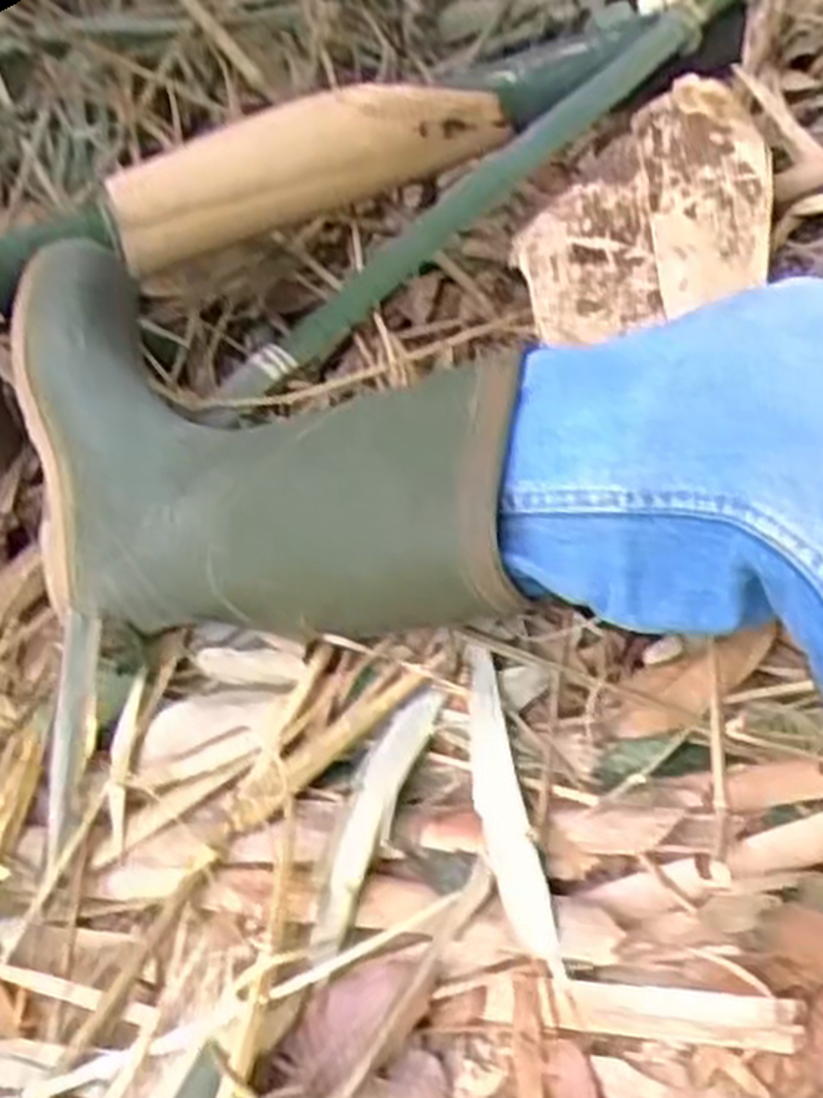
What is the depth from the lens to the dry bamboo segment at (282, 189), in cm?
84.1
